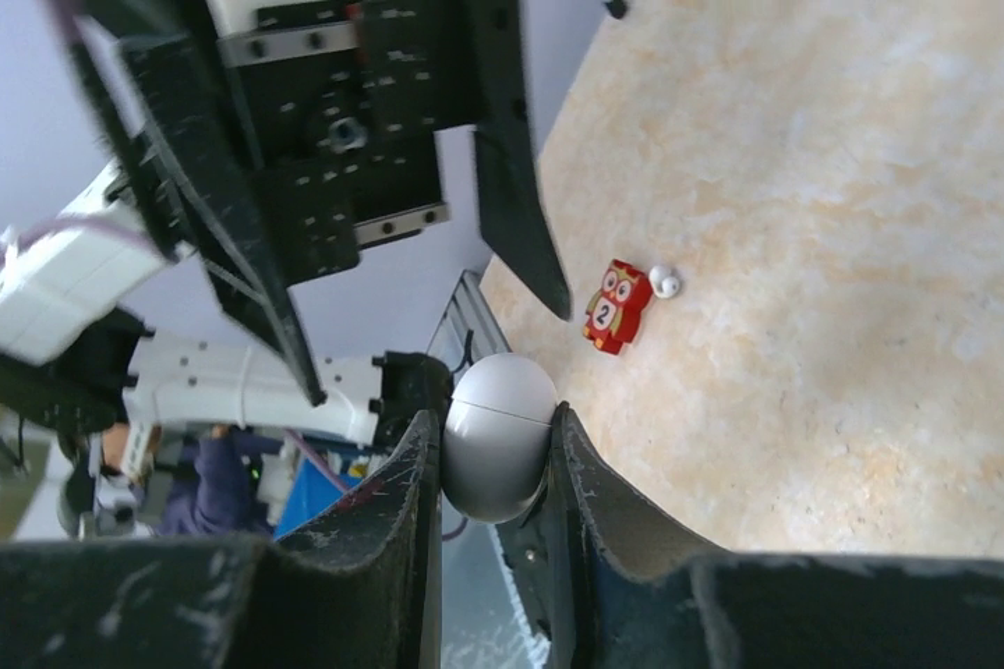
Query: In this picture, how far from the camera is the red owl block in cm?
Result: 48.0
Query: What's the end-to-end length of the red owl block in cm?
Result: 7.1
